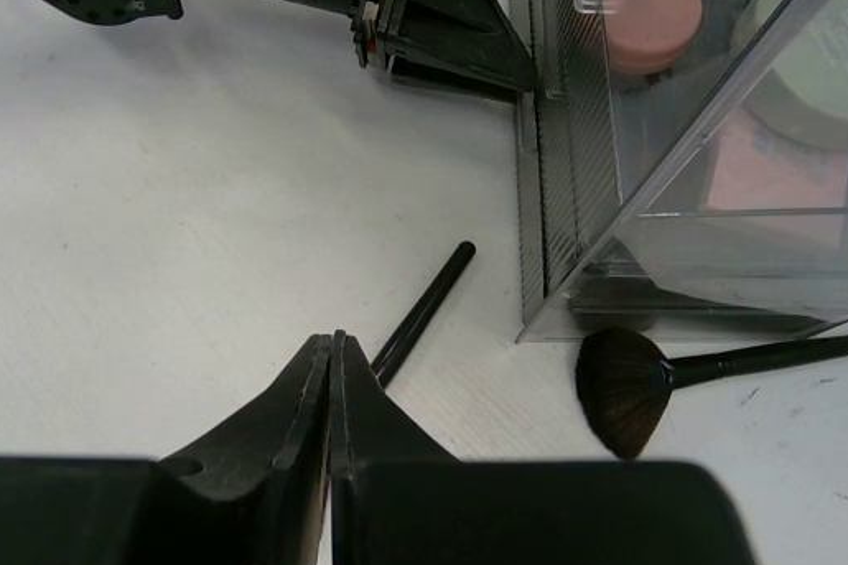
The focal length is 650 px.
Do I correct left or right to get aligned with the round pink compact at <651, 7>?
=> right
The flat pink square vs. the fan brush — which is nearer the gripper?
=> the flat pink square
The pale green compact at <820, 56>, left of the hand or right of it?
=> right
Tell me the distance from the viewpoint to the round pink compact at <651, 7>.
=> 278 millimetres
